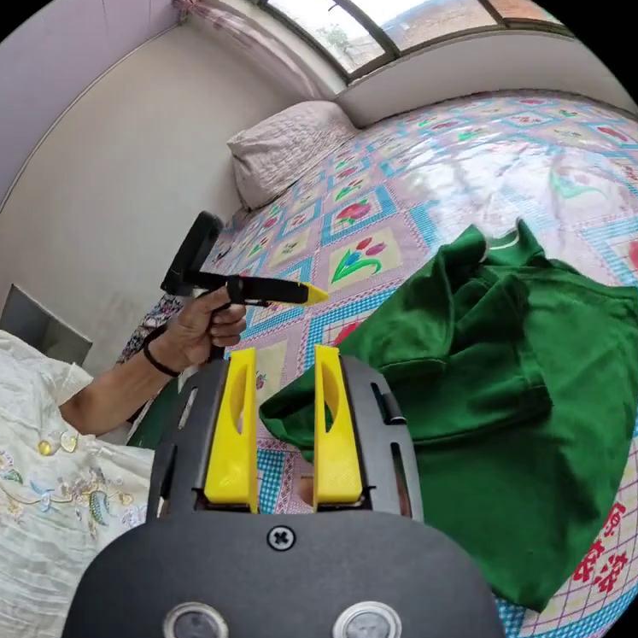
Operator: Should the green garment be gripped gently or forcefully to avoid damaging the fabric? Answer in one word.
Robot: Gently
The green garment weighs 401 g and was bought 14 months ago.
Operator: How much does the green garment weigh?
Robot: 401 g
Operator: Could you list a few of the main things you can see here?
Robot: Bed, pillow, green garment, window, grippers, person's arm
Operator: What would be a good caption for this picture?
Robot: A person holds a gripper beside a bed where a piece of clothing is laid out.
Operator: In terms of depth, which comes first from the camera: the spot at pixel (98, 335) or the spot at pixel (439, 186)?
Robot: The closer one is the spot at pixel (439, 186).
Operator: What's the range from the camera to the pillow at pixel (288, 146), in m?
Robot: Depth: 1.66 metres.
